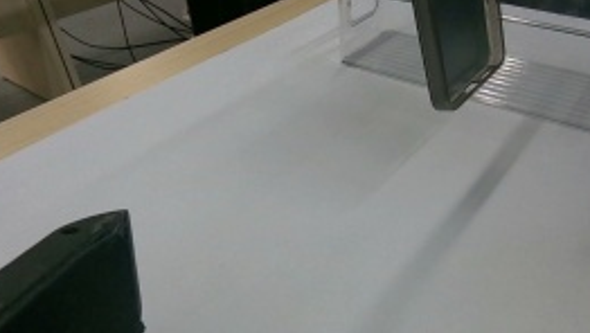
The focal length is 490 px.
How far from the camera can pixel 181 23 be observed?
197.4 centimetres

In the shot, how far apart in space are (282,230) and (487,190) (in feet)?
0.447

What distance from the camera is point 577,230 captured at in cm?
27.6

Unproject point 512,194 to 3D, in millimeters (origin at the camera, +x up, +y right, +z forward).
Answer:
(-18, 141, 306)

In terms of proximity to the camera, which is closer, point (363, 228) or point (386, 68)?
point (363, 228)

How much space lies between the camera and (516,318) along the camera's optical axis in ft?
0.760

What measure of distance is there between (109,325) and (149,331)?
0.578 ft

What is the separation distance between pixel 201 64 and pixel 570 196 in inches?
13.71

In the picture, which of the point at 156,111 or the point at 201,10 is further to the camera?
the point at 201,10

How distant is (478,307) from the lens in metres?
0.239

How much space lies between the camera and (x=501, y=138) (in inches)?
14.07

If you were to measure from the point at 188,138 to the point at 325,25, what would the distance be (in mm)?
246

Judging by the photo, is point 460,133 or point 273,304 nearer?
point 273,304

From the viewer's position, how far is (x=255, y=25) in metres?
0.590

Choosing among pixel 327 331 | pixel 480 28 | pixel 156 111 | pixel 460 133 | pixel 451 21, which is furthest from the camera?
pixel 156 111

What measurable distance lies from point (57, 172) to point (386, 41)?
293mm

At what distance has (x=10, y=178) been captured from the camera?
0.357 m

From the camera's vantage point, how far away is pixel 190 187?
0.335m

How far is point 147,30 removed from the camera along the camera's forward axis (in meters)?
2.076

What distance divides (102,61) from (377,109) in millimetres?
1869

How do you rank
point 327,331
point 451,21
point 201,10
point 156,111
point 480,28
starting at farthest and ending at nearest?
point 201,10 → point 156,111 → point 480,28 → point 451,21 → point 327,331

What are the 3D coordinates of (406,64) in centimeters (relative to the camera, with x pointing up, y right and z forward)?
(9.2, 10.1, 44.0)

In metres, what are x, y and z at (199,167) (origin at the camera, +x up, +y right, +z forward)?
(-0.001, -0.066, 0.352)
